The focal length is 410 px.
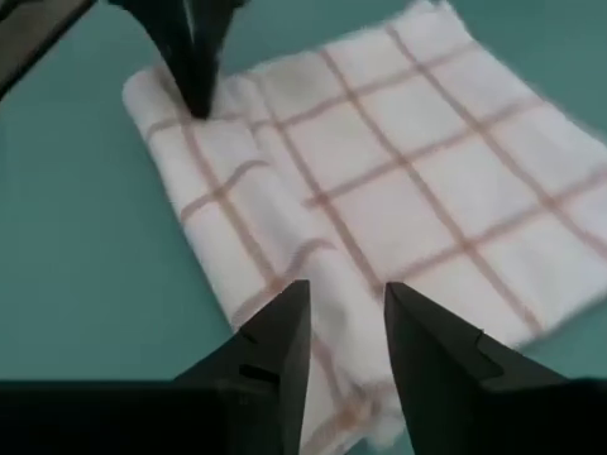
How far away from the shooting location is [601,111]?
0.894 ft

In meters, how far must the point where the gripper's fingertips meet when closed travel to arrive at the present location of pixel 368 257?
0.124

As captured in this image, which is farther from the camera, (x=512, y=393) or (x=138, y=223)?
(x=138, y=223)

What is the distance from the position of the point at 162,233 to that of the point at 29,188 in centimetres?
10.5

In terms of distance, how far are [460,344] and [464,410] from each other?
1.2 cm

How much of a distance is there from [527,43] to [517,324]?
0.710 feet

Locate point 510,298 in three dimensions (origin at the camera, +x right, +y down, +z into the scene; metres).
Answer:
(0.109, 0.038, 0.216)

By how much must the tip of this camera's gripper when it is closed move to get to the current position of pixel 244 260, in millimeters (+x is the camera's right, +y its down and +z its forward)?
(-42, -1, 111)

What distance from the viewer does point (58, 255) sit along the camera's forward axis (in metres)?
0.253

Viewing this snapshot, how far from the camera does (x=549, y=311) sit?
211 mm

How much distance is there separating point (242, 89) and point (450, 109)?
142 millimetres

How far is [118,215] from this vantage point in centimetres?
26.6

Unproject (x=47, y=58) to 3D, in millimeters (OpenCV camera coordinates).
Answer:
(-215, -141, 344)

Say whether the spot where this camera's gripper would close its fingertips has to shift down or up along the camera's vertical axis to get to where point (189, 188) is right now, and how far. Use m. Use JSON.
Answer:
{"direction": "up", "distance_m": 0.041}

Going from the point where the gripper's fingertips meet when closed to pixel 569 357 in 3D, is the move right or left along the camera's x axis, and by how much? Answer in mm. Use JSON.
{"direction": "right", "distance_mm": 122}

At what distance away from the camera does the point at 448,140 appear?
10.55 inches

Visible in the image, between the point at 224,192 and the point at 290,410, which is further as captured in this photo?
the point at 224,192

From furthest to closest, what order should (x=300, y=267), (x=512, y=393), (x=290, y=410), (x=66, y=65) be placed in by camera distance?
1. (x=66, y=65)
2. (x=300, y=267)
3. (x=290, y=410)
4. (x=512, y=393)

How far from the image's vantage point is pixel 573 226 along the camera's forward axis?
0.234m

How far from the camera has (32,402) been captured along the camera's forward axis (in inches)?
1.40

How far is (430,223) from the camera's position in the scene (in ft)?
0.795

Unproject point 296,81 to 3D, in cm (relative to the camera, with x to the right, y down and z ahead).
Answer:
(-0.5, -10.3, 29.0)

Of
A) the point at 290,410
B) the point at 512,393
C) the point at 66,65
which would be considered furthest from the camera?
the point at 66,65

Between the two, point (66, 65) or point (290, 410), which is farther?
point (66, 65)

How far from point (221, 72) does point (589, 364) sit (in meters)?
0.289

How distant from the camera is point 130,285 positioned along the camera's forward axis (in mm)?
241

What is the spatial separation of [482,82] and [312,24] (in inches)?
5.43
